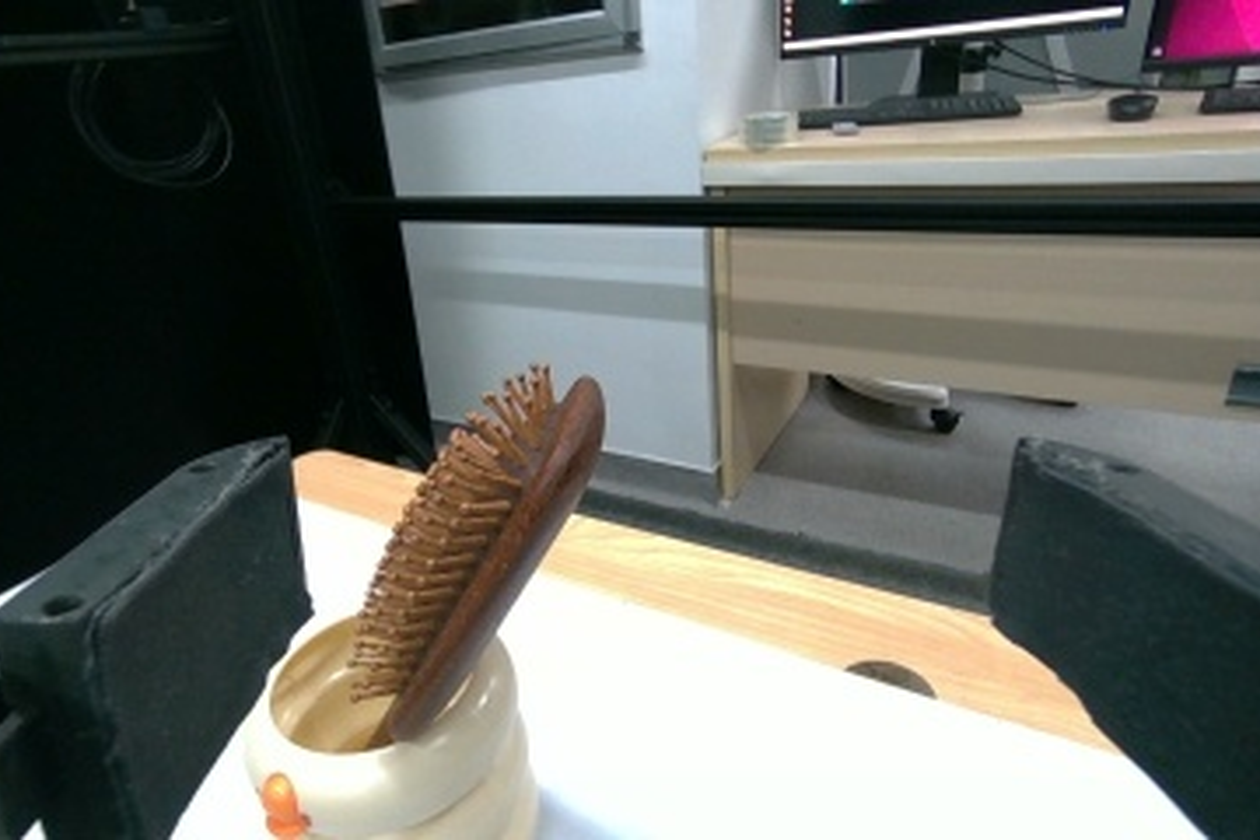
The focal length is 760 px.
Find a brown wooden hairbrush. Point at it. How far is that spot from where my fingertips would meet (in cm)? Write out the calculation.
Where the fingertips would meet: at (635, 463), depth ≈ 11.2 cm
Brown wooden hairbrush: at (509, 477), depth ≈ 20.9 cm
Forward = object depth - fingertip depth = 20.9 - 11.2 = 9.7 cm
Right of the fingertips ≈ -2.7 cm
Down from the fingertips ≈ 1.0 cm
Distance = √(forward² + right² + down²) = √(9.7² + (-2.7)² + 1.0²) = 10.1 cm
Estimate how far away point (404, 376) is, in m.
1.625
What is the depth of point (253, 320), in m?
1.565
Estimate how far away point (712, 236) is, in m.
1.420
